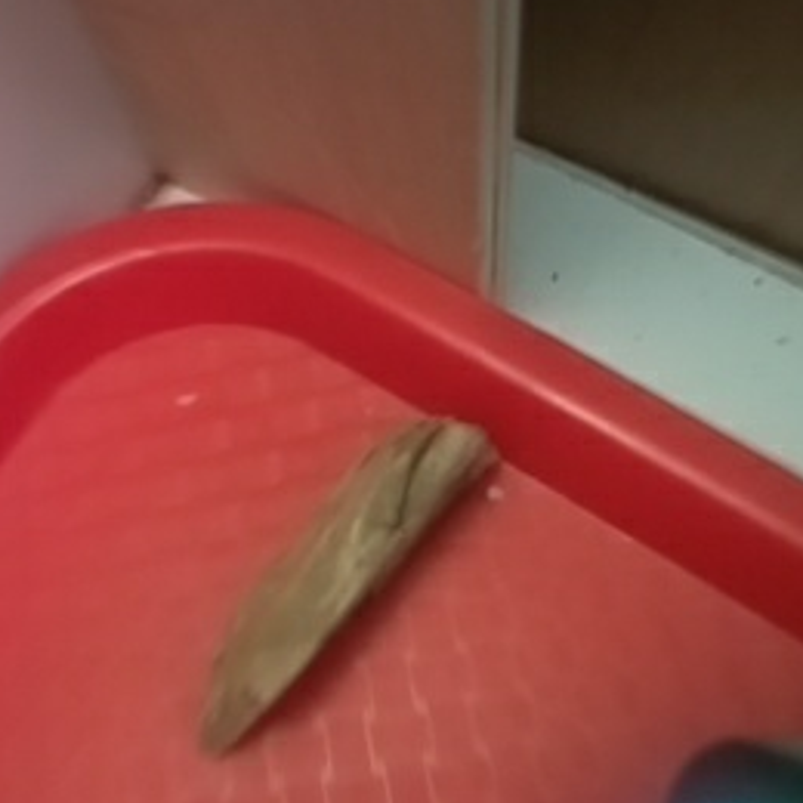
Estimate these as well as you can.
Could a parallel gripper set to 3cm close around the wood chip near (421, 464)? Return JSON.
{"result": true}

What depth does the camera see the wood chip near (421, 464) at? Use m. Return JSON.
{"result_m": 0.16}

